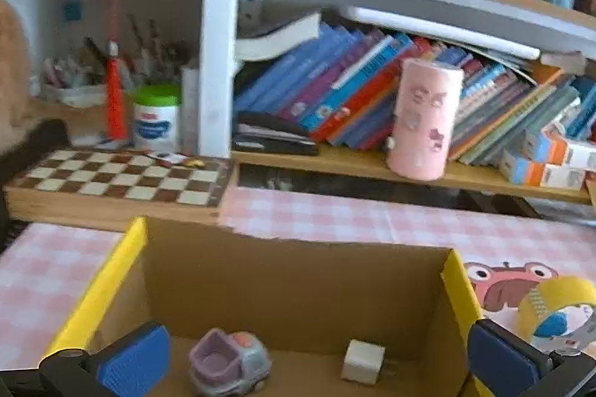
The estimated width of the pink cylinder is 3.3 in.
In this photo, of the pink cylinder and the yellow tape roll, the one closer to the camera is the yellow tape roll.
